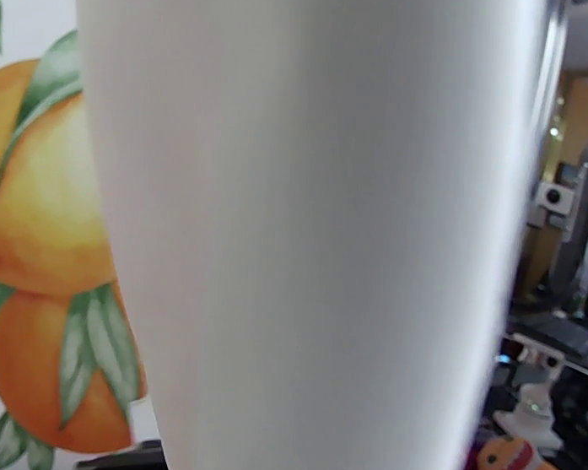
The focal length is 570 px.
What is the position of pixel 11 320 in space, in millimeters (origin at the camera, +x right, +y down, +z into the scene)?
(-365, 104, 668)

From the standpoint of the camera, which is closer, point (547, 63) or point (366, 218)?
point (366, 218)

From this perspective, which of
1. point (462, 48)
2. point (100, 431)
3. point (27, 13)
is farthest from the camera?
point (100, 431)

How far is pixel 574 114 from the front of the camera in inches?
153.19

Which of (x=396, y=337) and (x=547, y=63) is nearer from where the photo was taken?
(x=396, y=337)

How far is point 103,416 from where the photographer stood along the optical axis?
71.6cm

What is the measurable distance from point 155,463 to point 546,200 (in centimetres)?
72.2

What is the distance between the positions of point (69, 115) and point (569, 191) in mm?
658

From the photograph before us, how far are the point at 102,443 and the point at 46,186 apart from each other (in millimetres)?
361

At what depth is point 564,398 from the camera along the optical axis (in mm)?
3466

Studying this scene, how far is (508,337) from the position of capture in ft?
2.35

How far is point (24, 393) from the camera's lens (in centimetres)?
68.7

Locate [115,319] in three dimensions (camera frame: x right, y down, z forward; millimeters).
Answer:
(-226, 105, 697)

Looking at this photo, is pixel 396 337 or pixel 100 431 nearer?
pixel 396 337

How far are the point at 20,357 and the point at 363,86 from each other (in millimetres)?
754

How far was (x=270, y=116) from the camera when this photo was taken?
0.141 feet

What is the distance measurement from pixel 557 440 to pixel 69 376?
1143 mm

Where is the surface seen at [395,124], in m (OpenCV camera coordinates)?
(0.007, -0.008, 0.040)

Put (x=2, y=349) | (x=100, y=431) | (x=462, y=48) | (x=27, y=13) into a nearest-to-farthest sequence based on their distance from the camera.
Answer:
(x=462, y=48) → (x=27, y=13) → (x=2, y=349) → (x=100, y=431)

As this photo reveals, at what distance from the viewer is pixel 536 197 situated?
0.75 m

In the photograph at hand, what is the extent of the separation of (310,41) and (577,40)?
165.76 inches

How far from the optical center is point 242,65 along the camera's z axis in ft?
0.15

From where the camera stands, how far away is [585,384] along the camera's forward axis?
10.970ft
